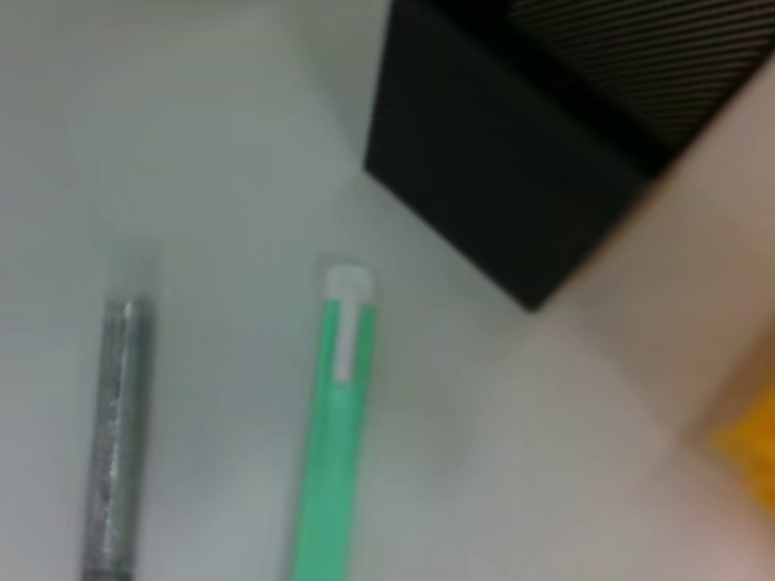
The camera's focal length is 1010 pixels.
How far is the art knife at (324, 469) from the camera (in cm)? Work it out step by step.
Actual span ≈ 1.5 cm
Opposite edges: (305, 467), (358, 474)
Span in the image = √((358 − 305)² + (474 − 467)²) = 53 px
Distance = focal length × actual span / span in the image = 1010 × 1.5 / 53 = 28.6 cm
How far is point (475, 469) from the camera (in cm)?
29.2
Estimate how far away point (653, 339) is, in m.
0.304
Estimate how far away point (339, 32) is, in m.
0.337
